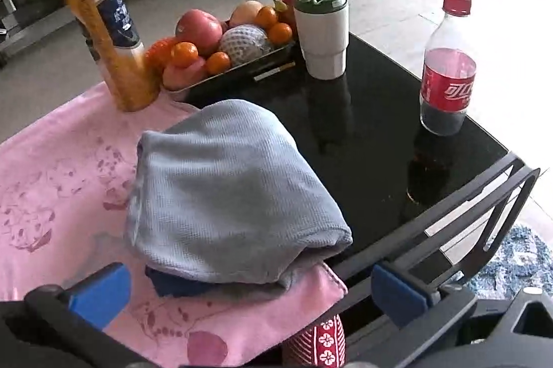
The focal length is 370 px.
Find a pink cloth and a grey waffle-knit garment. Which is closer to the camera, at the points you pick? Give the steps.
Pink cloth: pixel (35, 214), depth ≈ 52.7 cm
Grey waffle-knit garment: pixel (227, 202), depth ≈ 38.9 cm
Comparison: 38.9 < 52.7
Closer to the camera: grey waffle-knit garment
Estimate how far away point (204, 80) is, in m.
0.598
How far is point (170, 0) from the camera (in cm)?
202.2
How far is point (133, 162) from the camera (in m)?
0.557
